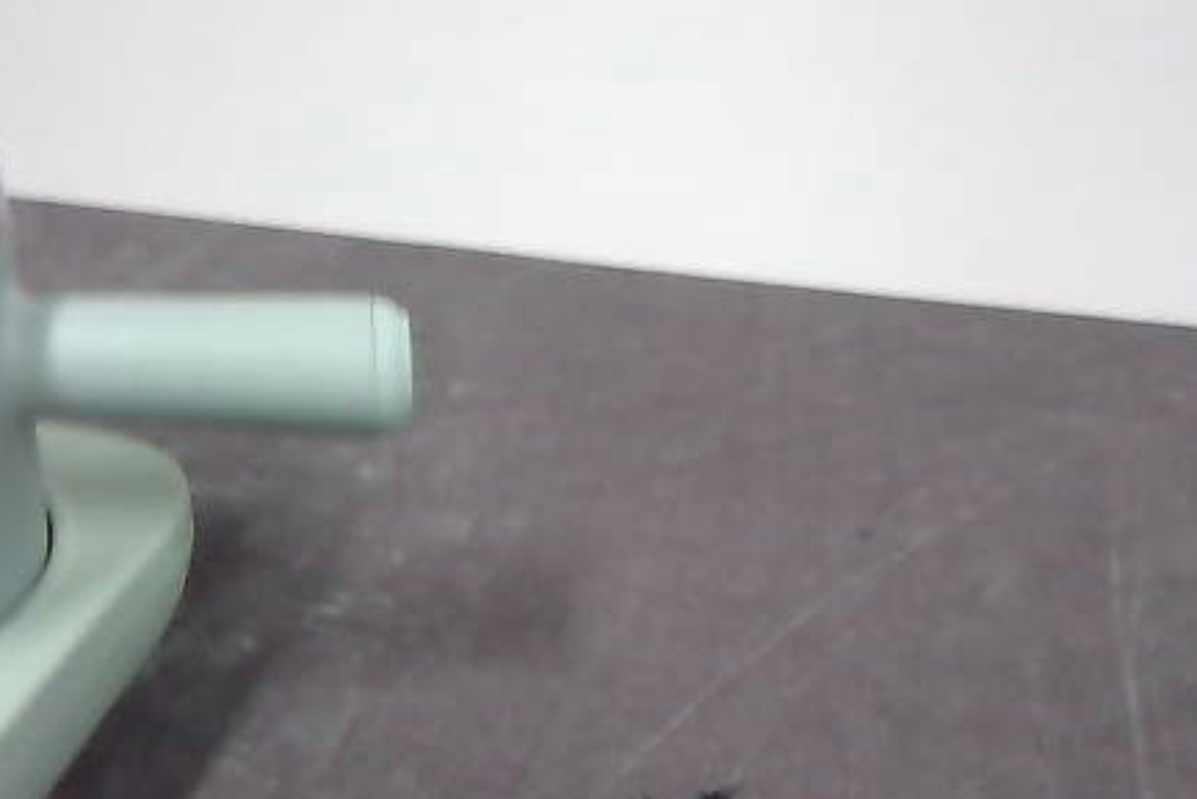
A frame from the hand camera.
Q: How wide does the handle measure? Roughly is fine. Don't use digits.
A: three centimetres
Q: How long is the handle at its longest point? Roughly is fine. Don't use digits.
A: eight centimetres
